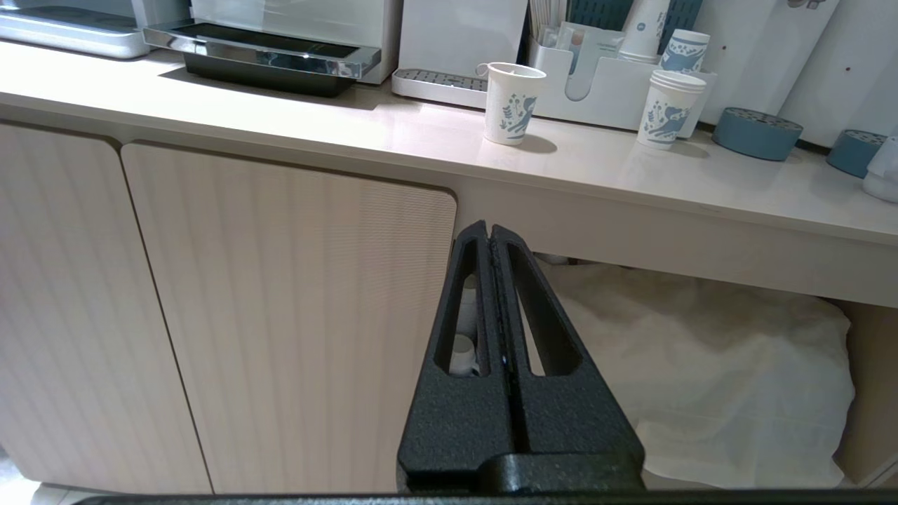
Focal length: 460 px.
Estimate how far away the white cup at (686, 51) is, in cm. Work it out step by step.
Real span ~ 5.5 cm
Opposite edges: (666, 46), (703, 56)
Apparent span = sqrt((703 - 666)**2 + (56 - 46)**2) = 38 px
Distance = focal length * real span / apparent span = 460 * 5.5 / 38 = 66.6 cm
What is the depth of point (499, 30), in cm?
72.5
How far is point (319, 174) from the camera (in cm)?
53.1
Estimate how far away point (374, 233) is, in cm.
57.2
